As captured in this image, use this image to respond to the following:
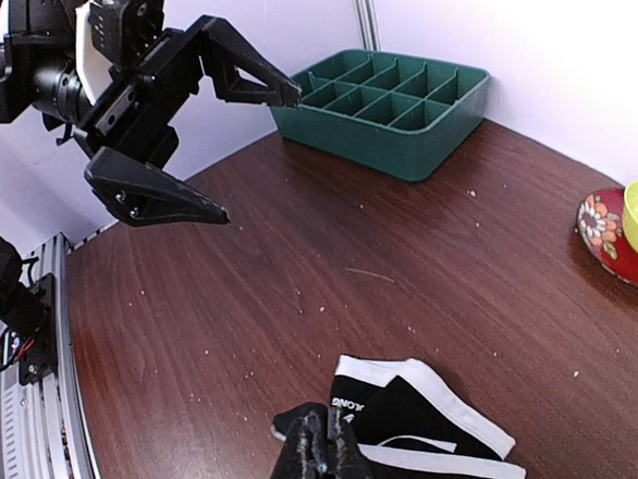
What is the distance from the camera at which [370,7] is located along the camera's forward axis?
637 mm

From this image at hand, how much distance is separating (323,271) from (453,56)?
43.4 centimetres

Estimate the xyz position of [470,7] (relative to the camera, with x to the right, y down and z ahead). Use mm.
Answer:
(234, -355, 456)

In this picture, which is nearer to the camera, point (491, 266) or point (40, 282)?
point (491, 266)

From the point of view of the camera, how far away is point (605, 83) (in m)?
0.34

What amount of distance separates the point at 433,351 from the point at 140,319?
328 mm

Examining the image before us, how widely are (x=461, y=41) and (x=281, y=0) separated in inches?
12.75

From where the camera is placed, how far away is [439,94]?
51.0 cm

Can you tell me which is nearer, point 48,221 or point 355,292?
point 355,292

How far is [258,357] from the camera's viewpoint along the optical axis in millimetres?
338

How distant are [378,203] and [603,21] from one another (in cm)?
38.1

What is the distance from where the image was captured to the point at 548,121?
1.487 ft

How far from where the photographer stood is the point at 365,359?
31.4 centimetres

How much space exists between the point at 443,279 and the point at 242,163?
14.91 inches

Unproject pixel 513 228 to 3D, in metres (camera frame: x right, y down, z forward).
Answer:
(0.222, -0.013, 0.383)

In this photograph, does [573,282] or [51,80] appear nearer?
[51,80]

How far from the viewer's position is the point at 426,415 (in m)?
0.26

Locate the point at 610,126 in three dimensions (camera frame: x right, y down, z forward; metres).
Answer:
(0.385, -0.148, 0.366)

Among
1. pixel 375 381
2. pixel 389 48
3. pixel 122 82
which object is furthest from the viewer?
pixel 389 48

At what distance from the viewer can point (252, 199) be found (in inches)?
20.18

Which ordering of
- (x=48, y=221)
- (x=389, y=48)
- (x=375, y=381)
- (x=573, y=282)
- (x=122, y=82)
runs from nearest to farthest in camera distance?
(x=122, y=82) < (x=375, y=381) < (x=573, y=282) < (x=48, y=221) < (x=389, y=48)

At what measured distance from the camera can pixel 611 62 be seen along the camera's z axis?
12.58 inches

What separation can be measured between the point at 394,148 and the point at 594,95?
290mm
